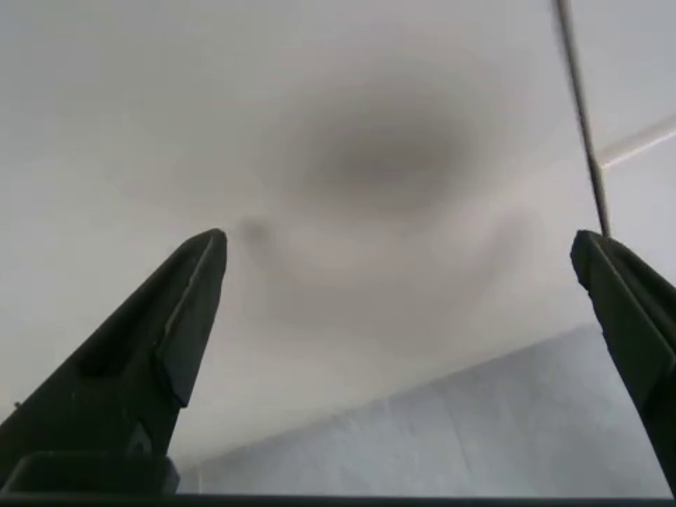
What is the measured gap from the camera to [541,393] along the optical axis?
1.995 feet

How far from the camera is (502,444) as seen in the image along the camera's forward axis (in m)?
0.623

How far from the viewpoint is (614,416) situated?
55.3 centimetres

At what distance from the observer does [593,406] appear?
0.569 metres

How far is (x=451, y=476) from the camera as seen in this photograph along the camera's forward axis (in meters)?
0.654

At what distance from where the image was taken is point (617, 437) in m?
0.546

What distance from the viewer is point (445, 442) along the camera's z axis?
26.32 inches

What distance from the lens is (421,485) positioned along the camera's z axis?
0.674 metres
